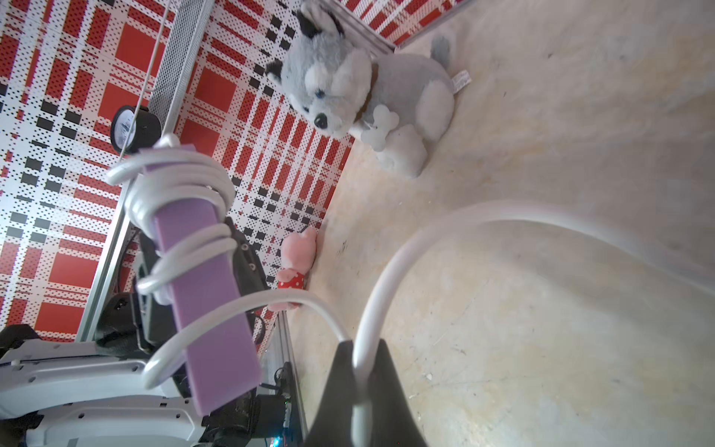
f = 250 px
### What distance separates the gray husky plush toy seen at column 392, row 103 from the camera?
About 31.8 centimetres.

